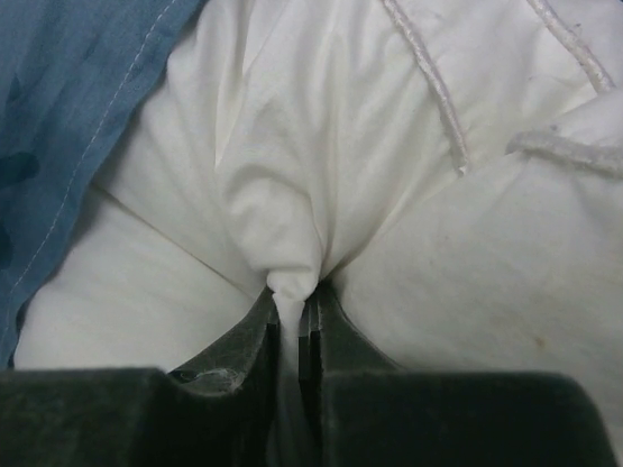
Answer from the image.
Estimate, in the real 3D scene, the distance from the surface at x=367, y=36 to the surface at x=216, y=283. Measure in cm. About 8.5 centimetres.
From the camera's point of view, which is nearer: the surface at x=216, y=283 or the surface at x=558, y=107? The surface at x=558, y=107.
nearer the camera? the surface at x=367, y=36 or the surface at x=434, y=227 The surface at x=434, y=227.
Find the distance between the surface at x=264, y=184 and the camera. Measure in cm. About 11.7 centimetres.
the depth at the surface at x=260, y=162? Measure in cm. About 11.4 centimetres.
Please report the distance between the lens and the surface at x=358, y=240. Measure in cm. About 11.8 centimetres.
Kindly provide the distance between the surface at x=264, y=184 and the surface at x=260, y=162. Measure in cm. About 0.6 centimetres.
